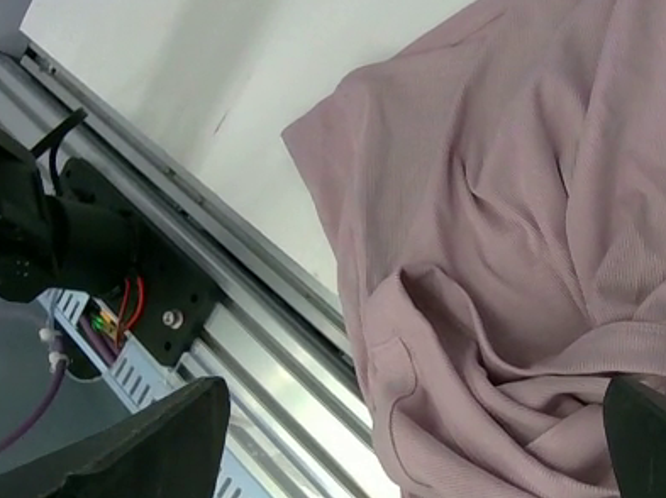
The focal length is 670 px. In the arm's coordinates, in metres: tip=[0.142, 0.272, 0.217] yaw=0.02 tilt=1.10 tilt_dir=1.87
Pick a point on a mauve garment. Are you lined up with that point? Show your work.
Mauve garment: pixel (544, 187)
Going straight down, the gripper lands at: (618, 403)
Gap right in the image ≈ -0.026 m
Gap up in the image ≈ 0.108 m
Image right, in the arm's axes = (cos(yaw), sin(yaw)) = (cos(0.02), sin(0.02)) = (1.000, 0.020)
Image up, in the arm's axes = (-sin(yaw), cos(yaw)) = (-0.020, 1.000)
Move = gap right × image right + gap up × image up = -0.026 × (1.000, 0.020) + 0.108 × (-0.020, 1.000) = (-0.028, 0.107) m
Target = tip + move = (0.142, 0.272) + (-0.028, 0.107) = (0.114, 0.379) m
Distance to move = √((-0.028)² + 0.107²) = 0.111 m
Lined up (within 0.02 m)? 0.111 ≥ 0.02, so no
